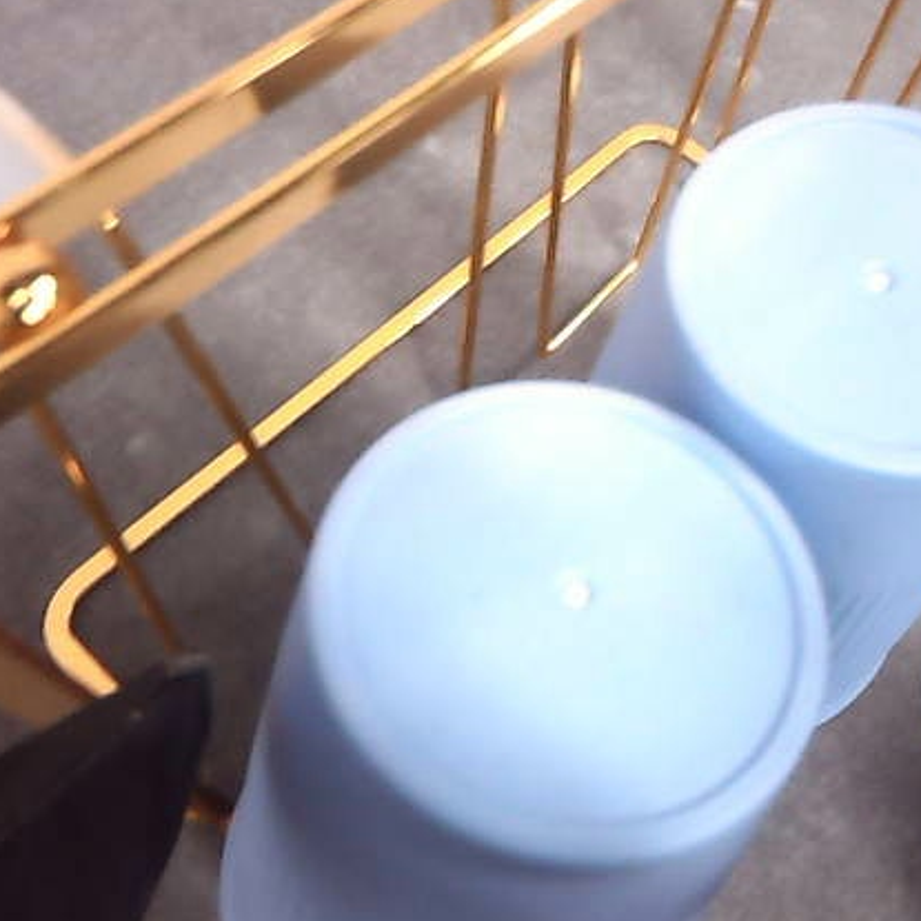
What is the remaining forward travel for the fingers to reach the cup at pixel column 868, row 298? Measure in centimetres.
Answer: Roughly 1.8 centimetres
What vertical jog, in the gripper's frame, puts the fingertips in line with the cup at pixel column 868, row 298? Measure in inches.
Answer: Up 1.7 inches
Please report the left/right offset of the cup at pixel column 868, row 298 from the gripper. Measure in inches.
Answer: Right 1.4 inches
